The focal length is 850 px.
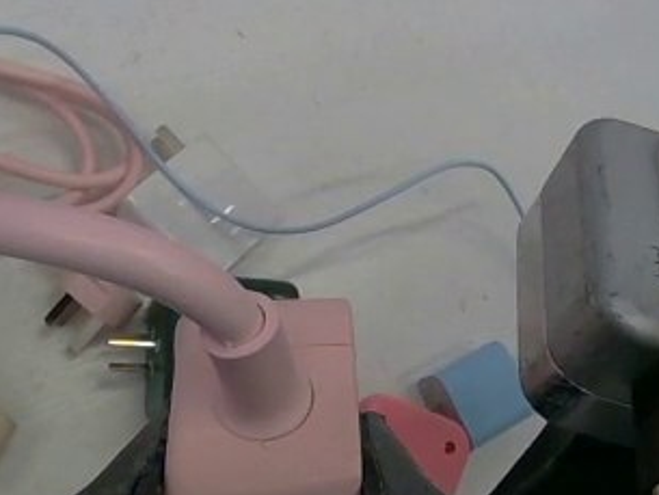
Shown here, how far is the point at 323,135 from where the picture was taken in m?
0.451

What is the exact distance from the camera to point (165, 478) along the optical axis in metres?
0.115

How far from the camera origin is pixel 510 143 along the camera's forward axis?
1.627 ft

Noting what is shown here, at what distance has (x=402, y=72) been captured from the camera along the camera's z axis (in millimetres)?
483

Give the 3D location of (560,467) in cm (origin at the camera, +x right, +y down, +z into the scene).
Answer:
(5.1, 4.9, 18.5)

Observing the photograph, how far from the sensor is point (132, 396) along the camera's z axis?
37.5 centimetres

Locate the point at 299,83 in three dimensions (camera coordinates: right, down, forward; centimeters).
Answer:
(-1.6, -8.8, 45.6)

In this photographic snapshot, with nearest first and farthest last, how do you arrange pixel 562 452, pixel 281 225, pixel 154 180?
pixel 562 452 < pixel 154 180 < pixel 281 225

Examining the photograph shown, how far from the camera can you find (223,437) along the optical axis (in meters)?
0.115

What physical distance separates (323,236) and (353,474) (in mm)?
322

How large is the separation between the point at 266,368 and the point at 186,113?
1.098 feet

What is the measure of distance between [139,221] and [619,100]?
12.72 inches

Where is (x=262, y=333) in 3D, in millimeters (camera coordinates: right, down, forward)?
(-9, 11, 107)

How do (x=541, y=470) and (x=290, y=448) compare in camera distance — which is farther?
(x=541, y=470)

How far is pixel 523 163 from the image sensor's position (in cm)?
49.5

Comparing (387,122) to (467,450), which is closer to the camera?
(467,450)

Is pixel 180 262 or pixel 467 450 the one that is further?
pixel 467 450

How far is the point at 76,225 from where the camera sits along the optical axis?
97 millimetres

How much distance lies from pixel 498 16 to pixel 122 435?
1.097ft

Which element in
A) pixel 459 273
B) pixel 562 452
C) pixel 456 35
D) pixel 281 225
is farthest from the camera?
pixel 456 35

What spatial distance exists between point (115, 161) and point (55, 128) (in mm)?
32

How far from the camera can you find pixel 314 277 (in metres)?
0.425
